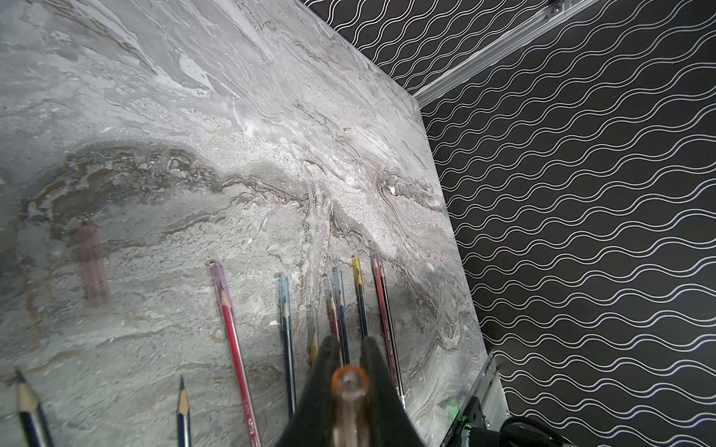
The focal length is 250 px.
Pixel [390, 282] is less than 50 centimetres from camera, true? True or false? true
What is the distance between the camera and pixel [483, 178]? 69.4 centimetres
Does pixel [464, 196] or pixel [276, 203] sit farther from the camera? pixel [464, 196]
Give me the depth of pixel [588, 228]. 54.8 centimetres
